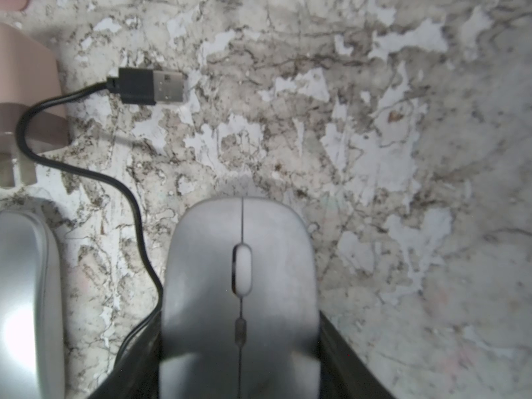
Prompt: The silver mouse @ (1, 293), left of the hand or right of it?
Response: left

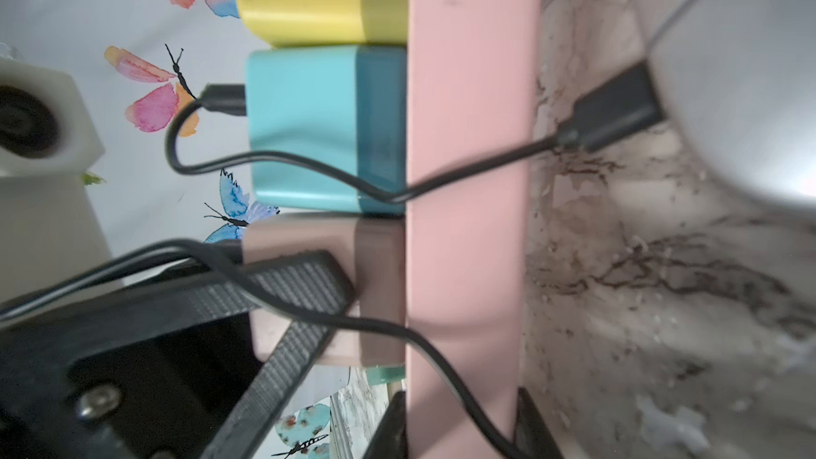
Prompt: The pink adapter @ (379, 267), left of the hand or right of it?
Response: left

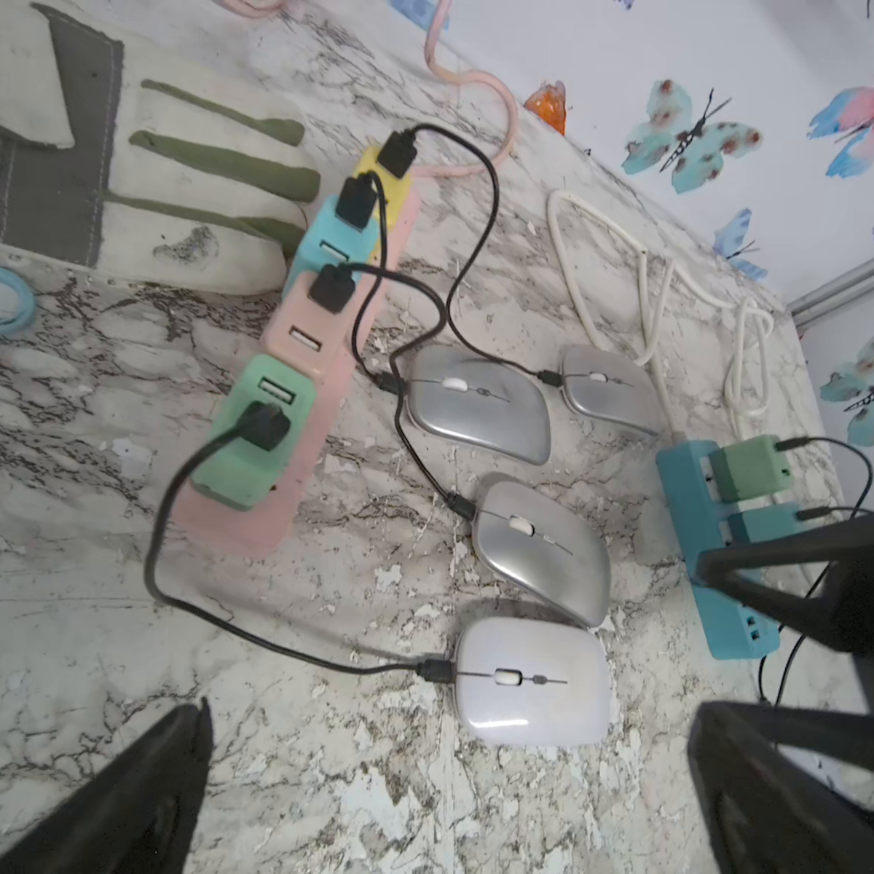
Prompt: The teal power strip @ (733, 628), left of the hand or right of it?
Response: right

